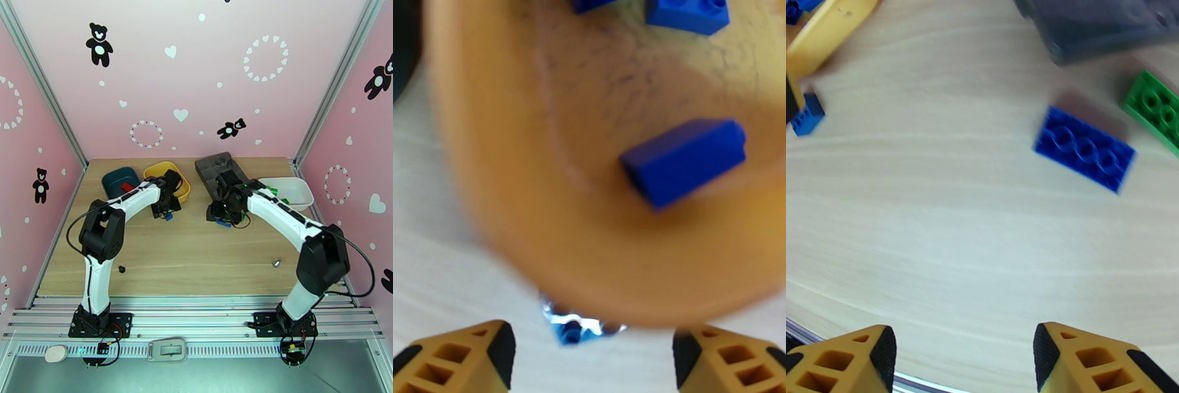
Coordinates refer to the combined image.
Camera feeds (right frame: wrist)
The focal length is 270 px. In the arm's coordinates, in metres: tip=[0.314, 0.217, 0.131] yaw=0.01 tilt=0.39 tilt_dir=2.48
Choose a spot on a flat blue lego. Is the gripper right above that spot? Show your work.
Flat blue lego: at (1085, 148)
Where the gripper would land: (1013, 231)
Offset right in the image ≈ 0.048 m
Offset up in the image ≈ 0.065 m
Image right, in the arm's axes = (cos(yaw), sin(yaw)) = (cos(0.01), sin(0.01)) = (1.000, 0.010)
Image up, in the arm's axes = (-sin(yaw), cos(yaw)) = (-0.010, 1.000)
Move = offset right × image right + offset up × image up = 0.048 × (1.000, 0.010) + 0.065 × (-0.010, 1.000) = (0.047, 0.065) m
New position = tip + move = (0.314, 0.217) + (0.047, 0.065) = (0.361, 0.282) m
Length of the move = √(0.047² + 0.065²) = 0.080 m
Lined up (within 0.02 m)? 0.080 ≥ 0.02, so no
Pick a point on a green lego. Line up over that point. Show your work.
Green lego: at (1162, 115)
Where the gripper would land: (1013, 231)
Offset right in the image ≈ 0.105 m
Offset up in the image ≈ 0.093 m
Image right, in the arm's axes = (cos(yaw), sin(yaw)) = (cos(0.01), sin(0.01)) = (1.000, 0.010)
Image up, in the arm's axes = (-sin(yaw), cos(yaw)) = (-0.010, 1.000)
Move = offset right × image right + offset up × image up = 0.105 × (1.000, 0.010) + 0.093 × (-0.010, 1.000) = (0.104, 0.094) m
New position = tip + move = (0.314, 0.217) + (0.104, 0.094) = (0.418, 0.311) m
Length of the move = √(0.104² + 0.094²) = 0.140 m
Lined up before moving (within 0.02 m)? 0.140 ≥ 0.02, so no
